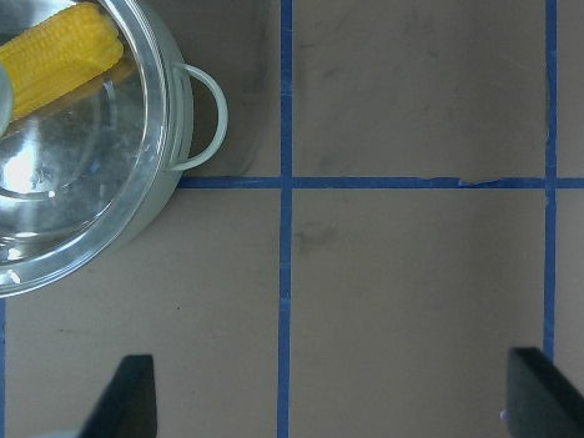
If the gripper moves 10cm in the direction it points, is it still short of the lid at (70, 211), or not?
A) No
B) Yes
B
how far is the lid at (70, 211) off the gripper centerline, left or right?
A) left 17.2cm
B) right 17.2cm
A
